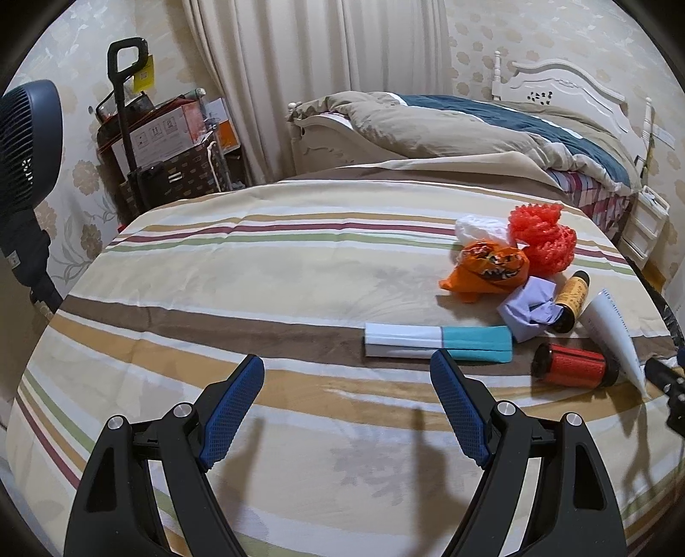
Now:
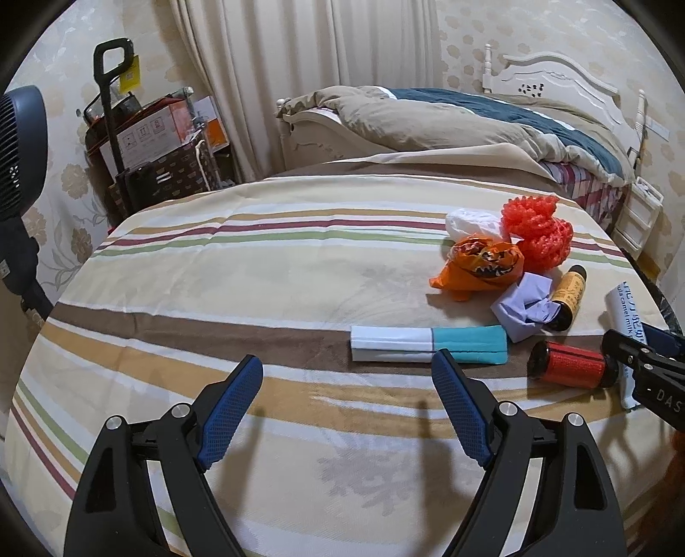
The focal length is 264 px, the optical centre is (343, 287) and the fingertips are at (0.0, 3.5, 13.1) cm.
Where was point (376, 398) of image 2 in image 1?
[388, 392]
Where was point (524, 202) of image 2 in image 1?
[530, 209]
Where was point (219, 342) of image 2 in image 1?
[235, 337]
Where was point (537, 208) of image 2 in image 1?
[542, 215]
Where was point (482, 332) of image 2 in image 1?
[488, 332]
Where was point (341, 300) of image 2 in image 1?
[354, 299]
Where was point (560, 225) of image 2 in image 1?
[564, 231]
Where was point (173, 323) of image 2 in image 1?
[188, 318]
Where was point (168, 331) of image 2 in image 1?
[183, 325]
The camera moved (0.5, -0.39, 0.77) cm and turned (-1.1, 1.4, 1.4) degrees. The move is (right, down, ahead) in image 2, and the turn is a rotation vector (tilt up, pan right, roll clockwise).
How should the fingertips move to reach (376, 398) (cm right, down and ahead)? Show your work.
In image 1: (388, 392)
Lens distortion: too large to triangulate
Depth ≈ 12.7 cm
Right of the camera ≈ 1.7 cm
Down from the camera ≈ 5.7 cm
From the fingertips = (right, down, depth) - fingertips = (1.7, 5.7, 12.7) - (0.0, 3.5, 13.1) = (1.7, 2.2, -0.4) cm
Between the fingers? no
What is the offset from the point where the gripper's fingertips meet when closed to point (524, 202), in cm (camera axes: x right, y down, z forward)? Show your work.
In image 1: (530, 209)
Lens distortion: too large to triangulate
Depth ≈ 15.2 cm
Right of the camera ≈ 13.2 cm
Down from the camera ≈ -6.3 cm
From the fingertips = (right, down, depth) - fingertips = (13.2, -6.3, 15.2) - (0.0, 3.5, 13.1) = (13.2, -9.8, 2.1) cm
Between the fingers? no
